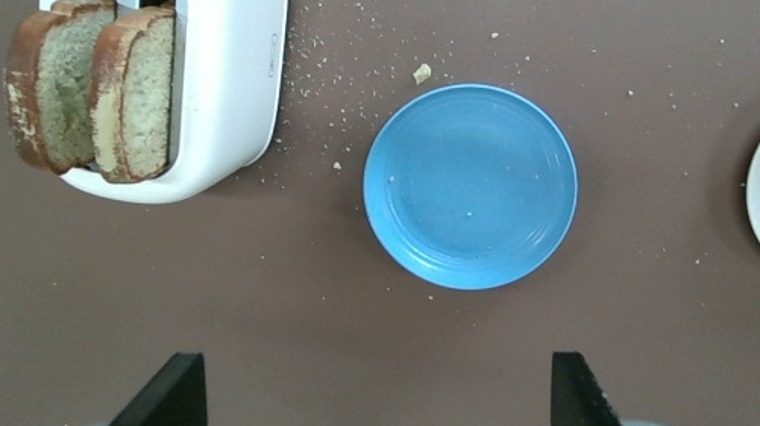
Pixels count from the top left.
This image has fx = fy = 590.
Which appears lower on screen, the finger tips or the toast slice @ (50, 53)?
the finger tips
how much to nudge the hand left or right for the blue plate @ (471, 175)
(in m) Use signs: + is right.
0.060
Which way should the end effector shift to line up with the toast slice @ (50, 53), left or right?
left
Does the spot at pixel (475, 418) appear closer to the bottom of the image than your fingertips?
yes
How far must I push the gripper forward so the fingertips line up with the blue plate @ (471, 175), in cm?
39.9
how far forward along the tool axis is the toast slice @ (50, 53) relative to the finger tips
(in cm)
18.8
